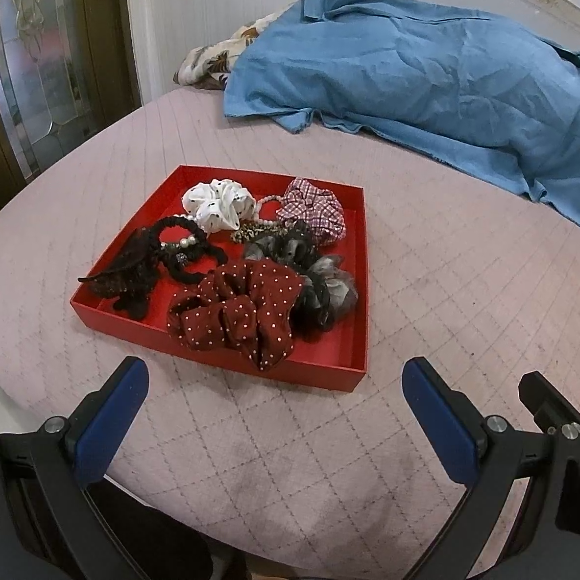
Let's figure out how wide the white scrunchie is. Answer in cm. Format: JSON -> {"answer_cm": 5.9}
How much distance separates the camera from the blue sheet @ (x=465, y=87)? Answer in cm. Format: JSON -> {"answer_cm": 41.9}
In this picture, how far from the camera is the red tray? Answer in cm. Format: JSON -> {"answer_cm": 22.6}
